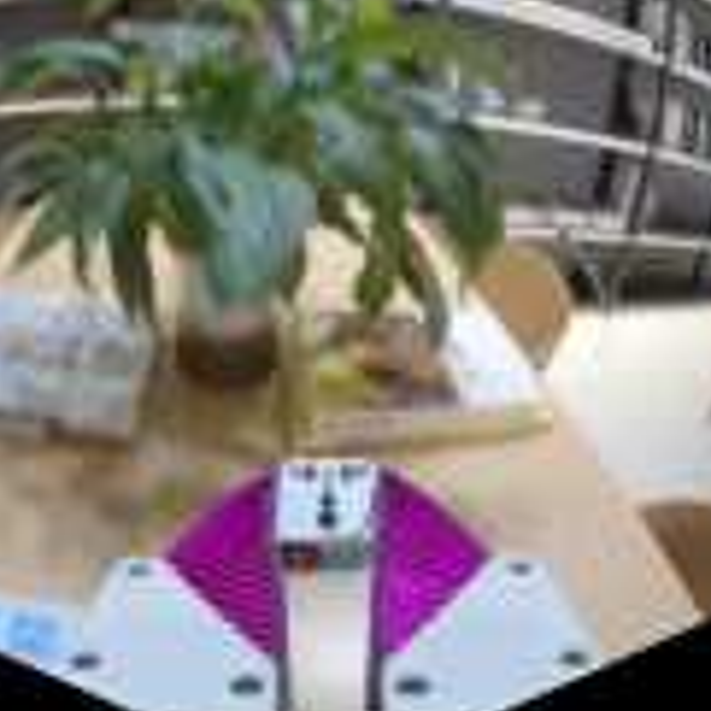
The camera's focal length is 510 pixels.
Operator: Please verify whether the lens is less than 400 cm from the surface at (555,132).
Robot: Yes.
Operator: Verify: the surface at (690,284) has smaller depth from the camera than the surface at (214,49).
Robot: No.
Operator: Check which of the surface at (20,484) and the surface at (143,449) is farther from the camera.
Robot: The surface at (143,449).
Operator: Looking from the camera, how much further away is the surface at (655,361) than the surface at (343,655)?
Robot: About 169.8 cm.
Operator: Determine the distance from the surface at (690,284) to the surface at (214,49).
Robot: About 320.1 cm.
